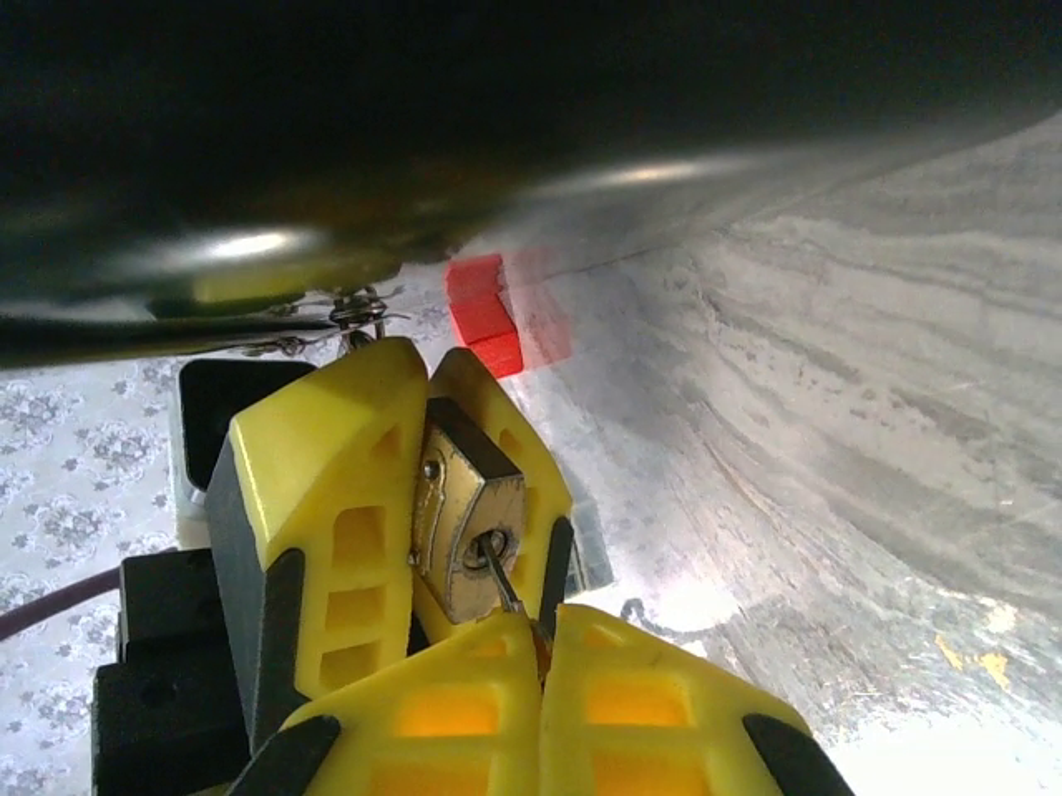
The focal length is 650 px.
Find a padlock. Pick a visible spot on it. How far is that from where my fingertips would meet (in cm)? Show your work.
Where the fingertips would meet: at (540, 643), depth ≈ 9.3 cm
Padlock: at (467, 518), depth ≈ 9.8 cm
Ahead = object depth − fingertip depth = 9.8 − 9.3 = 0.5 cm
Right of the fingertips ≈ -1.1 cm
Down from the fingertips ≈ -1.7 cm
Distance = √(ahead² + right² + down²) = √(0.5² + (-1.1)² + (-1.7)²) = 2.1 cm
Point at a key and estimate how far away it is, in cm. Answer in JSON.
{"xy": [505, 586], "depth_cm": 10.5}
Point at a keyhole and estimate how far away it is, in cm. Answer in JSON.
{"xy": [485, 544], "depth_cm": 10.3}
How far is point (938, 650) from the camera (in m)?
0.09
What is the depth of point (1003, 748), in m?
0.08
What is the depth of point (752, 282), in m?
0.11
